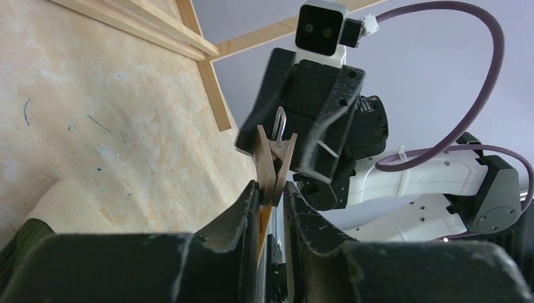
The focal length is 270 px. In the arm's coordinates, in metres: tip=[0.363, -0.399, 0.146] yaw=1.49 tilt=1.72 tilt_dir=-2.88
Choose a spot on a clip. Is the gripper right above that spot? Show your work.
Clip: pixel (265, 170)
Spot straight below the gripper: (85, 251)
Gap right in the picture ≈ -0.013 m (measured parallel to the ground, though from here the point appears right of the landing spot)
Gap up in the picture ≈ -0.003 m
Picture right, in the arm's axes = (cos(yaw), sin(yaw)) = (cos(1.49), sin(1.49)) = (0.081, 0.997)
Picture up, in the arm's axes = (-sin(yaw), cos(yaw)) = (-0.997, 0.081)
Move = gap right × picture right + gap up × picture up = -0.013 × (0.081, 0.997) + (-0.003) × (-0.997, 0.081) = (0.002, -0.013) m
Target = tip + move = (0.363, -0.399) + (0.002, -0.013) = (0.365, -0.412) m
Length of the move = √(0.002² + (-0.013)²) = 0.013 m
Lined up (within 0.02 m)? 0.013 < 0.02, so yes
